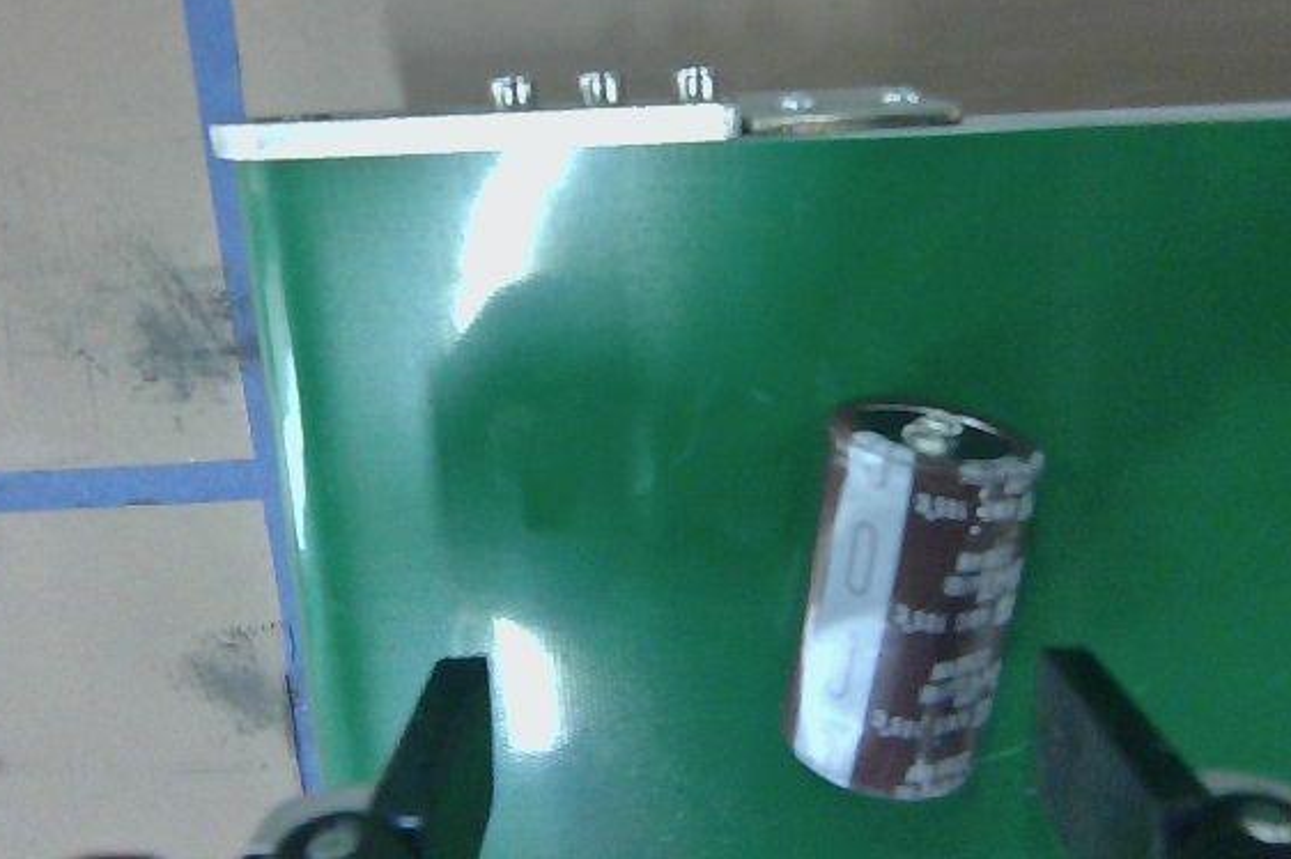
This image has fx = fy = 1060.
**Question:** Okay, and how long is the capacitor? (in cm)
**Answer:** 6.6 centimetres.

**Question:** Determine whether the capacitor is narrower than 8 centimetres.
**Answer:** Yes.

**Question:** how far away is the capacitor from the camera in this shot
(in cm)
**Answer:** 16.2 centimetres.

